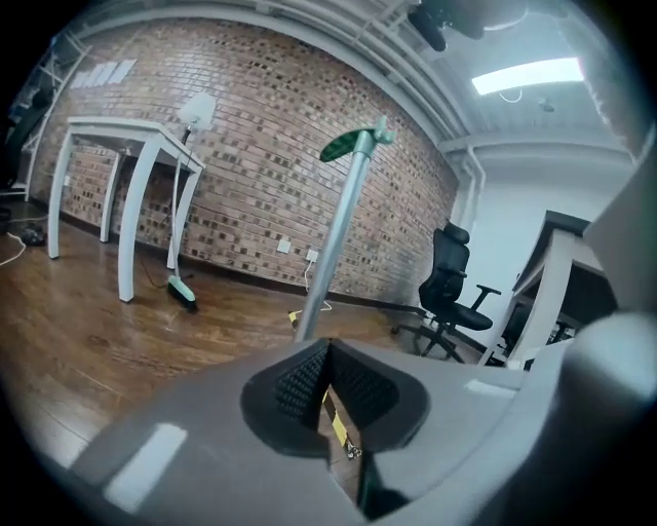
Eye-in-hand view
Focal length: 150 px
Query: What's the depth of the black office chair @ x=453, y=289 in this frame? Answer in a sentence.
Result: Its depth is about 1.19m.
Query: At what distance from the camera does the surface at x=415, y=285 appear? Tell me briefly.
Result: Roughly 2.09m from the viewpoint.
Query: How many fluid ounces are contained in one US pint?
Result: One US pint contains 16 US fluid ounces.
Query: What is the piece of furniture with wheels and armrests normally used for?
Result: Sitting at a desk.
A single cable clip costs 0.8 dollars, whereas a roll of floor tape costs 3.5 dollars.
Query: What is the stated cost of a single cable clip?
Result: A single cable clip costs 0.8 dollars.
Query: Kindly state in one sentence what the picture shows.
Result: The picture shows a wide-angle view from a gripper of an indoor room with a brick wall, a white table, a slanted pole and a black office chair.
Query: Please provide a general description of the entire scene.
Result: The photo shows a room with a brown wooden floor, a patterned brick wall and a bright ceiling light. A white table stands on the left, while a black office chair and a desk are on the right. In the foreground, a gripper is positioned near a slanted metallic pole with a green top.
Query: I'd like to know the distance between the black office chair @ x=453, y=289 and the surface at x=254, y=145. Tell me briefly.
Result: approx 2.04m
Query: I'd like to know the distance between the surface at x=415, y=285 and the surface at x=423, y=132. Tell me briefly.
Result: approx 2.13m
